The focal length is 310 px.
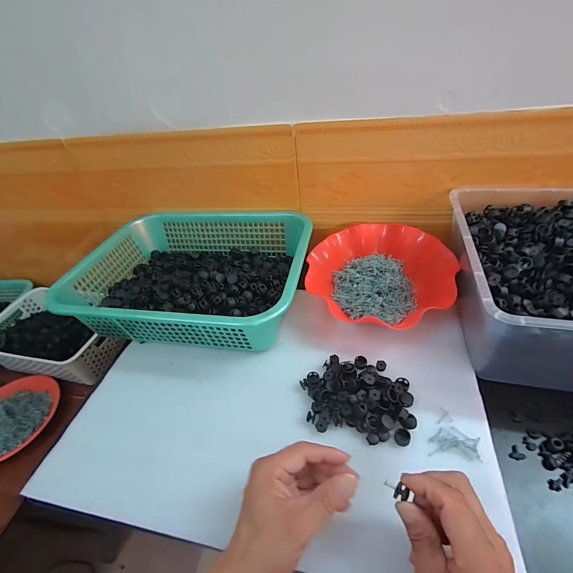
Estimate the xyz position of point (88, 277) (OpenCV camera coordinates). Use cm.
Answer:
(-35.0, -1.7, 54.8)

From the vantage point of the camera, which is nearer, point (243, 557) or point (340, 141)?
point (243, 557)

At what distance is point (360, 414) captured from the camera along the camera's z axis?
1.192 feet

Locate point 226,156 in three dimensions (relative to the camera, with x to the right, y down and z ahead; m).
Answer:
(-0.111, -0.239, 0.569)

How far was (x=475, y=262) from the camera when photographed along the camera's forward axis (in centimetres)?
37.2

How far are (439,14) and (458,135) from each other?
69.5cm

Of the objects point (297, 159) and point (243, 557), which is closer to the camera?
point (243, 557)

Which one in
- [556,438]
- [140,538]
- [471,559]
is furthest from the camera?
[140,538]

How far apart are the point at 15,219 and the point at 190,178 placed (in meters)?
0.908

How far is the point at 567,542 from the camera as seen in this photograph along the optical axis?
28.5 cm

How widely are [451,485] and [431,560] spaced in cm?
5.5

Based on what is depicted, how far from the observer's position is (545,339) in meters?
0.324

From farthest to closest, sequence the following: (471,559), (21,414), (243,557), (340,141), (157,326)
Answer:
(21,414)
(340,141)
(157,326)
(243,557)
(471,559)

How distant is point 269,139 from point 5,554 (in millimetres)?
1207

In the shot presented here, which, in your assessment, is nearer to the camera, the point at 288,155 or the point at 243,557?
the point at 243,557

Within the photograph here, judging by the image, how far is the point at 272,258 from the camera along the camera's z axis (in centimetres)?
64.0

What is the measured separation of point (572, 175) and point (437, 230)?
206mm

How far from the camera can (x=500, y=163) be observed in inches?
19.28

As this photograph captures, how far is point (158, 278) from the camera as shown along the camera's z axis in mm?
539

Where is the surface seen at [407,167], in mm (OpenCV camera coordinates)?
(203, -199, 518)

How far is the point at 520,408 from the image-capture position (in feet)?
1.229

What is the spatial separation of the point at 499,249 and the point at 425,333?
15.1cm

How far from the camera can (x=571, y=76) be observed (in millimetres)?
789
